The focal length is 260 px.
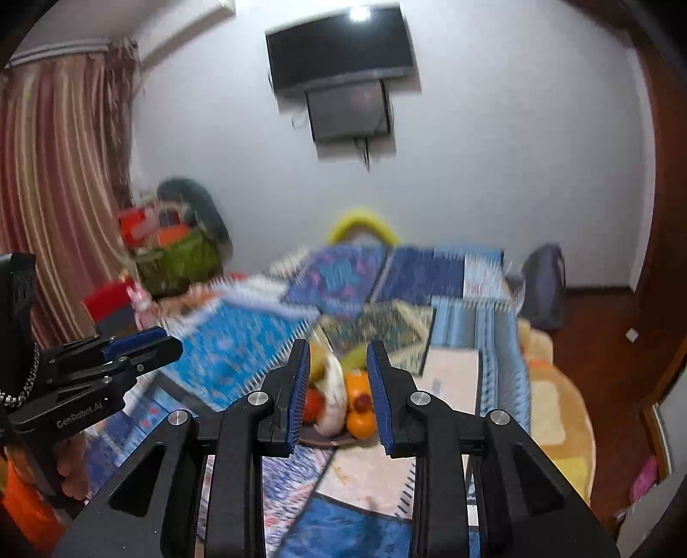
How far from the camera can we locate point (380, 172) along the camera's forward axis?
50.26 inches

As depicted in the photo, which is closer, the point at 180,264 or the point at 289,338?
the point at 289,338

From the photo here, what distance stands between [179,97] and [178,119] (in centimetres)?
16.6

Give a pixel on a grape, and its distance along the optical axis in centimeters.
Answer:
(363,401), 29.6 centimeters

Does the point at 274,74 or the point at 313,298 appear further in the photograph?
the point at 274,74

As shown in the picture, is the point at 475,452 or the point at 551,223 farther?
the point at 551,223

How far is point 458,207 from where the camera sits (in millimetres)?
1254

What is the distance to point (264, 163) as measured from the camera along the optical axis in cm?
139.1

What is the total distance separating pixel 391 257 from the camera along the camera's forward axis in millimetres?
716

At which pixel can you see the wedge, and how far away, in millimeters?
(332, 397), 293 millimeters

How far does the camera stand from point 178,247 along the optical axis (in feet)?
4.577

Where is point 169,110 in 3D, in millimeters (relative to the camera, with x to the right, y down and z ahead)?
(-1177, -1236, 1301)

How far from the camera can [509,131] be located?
96.8 cm

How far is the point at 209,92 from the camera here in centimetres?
120.9

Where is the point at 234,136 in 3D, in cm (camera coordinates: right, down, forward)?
(-60.9, -88.9, 133.8)

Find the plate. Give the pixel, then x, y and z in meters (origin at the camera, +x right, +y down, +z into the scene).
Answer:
(319,439), at (-0.020, 0.197, 0.297)

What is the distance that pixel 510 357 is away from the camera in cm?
36.6

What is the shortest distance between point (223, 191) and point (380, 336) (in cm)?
149.0

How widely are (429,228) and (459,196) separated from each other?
244 millimetres

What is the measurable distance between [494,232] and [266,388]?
150.9 cm
